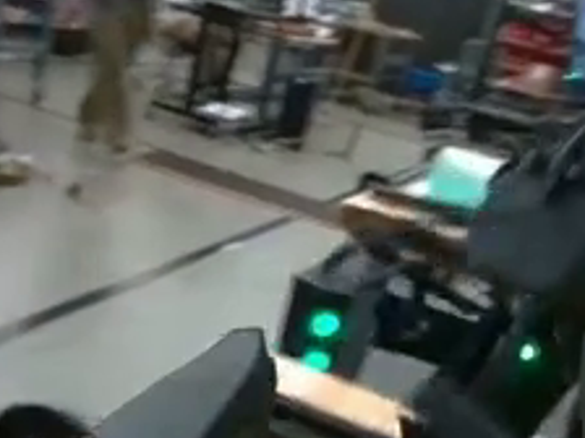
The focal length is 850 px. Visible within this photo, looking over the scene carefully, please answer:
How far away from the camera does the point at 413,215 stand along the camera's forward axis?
5.970ft

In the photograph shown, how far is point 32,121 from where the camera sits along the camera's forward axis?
5.435 metres

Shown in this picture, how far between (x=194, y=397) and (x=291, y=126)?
597.6 centimetres

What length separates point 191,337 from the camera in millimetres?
3033

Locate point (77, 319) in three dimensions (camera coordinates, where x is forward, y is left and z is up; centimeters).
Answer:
(296.5, 73.3, -34.6)

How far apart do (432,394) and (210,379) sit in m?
0.313

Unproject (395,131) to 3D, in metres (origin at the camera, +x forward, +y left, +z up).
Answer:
(5.969, -0.740, 0.618)

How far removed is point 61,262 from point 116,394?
1043 mm

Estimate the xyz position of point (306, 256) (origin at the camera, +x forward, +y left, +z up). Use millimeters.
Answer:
(4130, -78, -185)

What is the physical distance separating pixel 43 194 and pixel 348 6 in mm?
2596

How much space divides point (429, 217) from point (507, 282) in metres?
1.453

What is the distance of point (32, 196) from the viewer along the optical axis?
163.07 inches

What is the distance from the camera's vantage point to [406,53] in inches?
226.63

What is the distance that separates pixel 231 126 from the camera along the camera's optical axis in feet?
20.364

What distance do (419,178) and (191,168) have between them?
3.259 m

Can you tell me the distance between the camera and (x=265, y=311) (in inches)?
132.97

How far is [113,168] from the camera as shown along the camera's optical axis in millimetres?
4652

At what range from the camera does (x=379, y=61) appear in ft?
19.069
